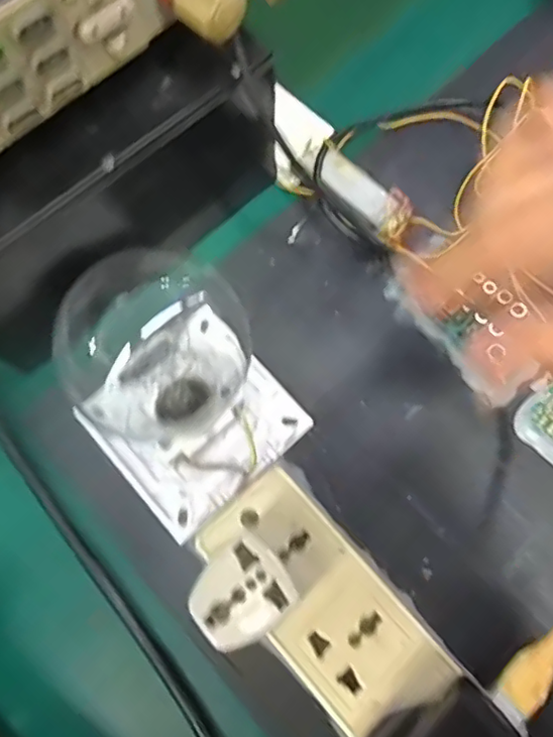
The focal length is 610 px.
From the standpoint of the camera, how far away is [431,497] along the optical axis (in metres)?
0.307

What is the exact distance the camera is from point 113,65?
23.2cm

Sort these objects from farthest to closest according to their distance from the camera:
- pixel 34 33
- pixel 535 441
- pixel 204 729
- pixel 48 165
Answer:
pixel 535 441, pixel 204 729, pixel 48 165, pixel 34 33

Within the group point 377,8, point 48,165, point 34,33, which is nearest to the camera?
point 34,33

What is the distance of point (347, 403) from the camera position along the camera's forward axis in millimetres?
322

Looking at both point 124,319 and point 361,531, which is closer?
point 124,319

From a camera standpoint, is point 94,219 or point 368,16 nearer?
point 94,219

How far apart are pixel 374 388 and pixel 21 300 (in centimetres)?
19.4

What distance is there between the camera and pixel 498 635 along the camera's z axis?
286 millimetres

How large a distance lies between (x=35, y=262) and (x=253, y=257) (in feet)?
0.385

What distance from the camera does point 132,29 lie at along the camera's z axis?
229 millimetres

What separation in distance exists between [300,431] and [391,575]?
0.269ft

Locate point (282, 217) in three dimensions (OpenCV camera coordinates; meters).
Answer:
(0.003, -0.088, 0.348)

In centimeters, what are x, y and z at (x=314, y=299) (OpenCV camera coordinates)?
(2.2, -3.9, 34.3)

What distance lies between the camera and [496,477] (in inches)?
12.15

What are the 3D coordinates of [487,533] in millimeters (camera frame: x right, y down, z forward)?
(105, 82, 301)

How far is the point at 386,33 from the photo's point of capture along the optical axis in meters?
0.634

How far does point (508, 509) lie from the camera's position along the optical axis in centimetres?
30.5

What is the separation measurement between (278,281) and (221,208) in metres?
0.061

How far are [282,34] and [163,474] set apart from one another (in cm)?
58.2

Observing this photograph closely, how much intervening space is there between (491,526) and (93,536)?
7.77 inches

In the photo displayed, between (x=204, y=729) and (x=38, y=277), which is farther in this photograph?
(x=38, y=277)

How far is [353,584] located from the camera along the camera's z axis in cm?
26.9
